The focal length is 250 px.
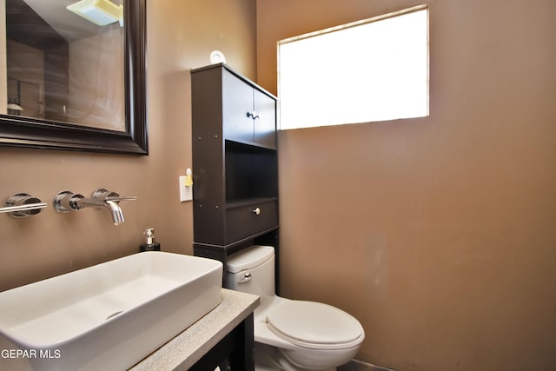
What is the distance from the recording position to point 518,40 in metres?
1.24

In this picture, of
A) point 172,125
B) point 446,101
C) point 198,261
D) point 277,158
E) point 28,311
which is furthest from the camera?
point 277,158

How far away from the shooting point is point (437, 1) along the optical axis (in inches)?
54.2

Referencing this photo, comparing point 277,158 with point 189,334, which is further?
point 277,158

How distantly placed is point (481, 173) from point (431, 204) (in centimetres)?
28

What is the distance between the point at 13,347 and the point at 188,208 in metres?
0.73

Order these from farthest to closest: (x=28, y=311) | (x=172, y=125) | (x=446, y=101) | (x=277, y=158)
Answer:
(x=277, y=158)
(x=446, y=101)
(x=172, y=125)
(x=28, y=311)

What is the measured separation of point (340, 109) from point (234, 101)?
73 cm

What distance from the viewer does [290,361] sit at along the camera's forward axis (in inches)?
47.8

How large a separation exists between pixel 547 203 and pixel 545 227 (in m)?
0.12

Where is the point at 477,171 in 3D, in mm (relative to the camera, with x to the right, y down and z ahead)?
(1047, -73, 1317)

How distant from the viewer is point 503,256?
129 cm

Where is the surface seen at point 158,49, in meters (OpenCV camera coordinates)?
(-0.51, -0.58, 1.07)

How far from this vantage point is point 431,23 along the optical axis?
54.9 inches

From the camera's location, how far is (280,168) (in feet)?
5.74

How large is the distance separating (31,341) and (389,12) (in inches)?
78.1

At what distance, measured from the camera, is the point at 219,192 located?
1.17m

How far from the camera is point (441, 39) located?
4.51ft

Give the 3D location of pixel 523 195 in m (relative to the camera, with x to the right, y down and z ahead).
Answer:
(1.22, 0.05, 1.25)

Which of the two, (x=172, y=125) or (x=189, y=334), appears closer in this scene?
(x=189, y=334)

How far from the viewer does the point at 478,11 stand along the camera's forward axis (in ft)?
4.29

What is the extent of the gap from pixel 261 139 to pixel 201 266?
89cm
